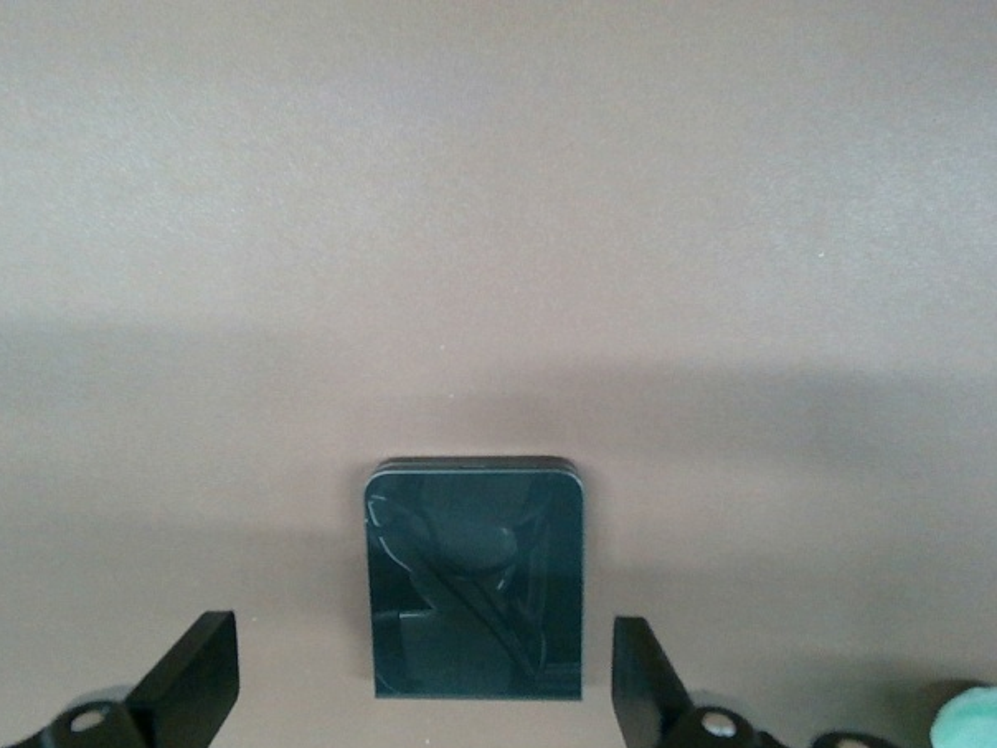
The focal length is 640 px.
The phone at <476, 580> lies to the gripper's right.
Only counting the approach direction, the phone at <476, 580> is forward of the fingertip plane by 0.046 m.
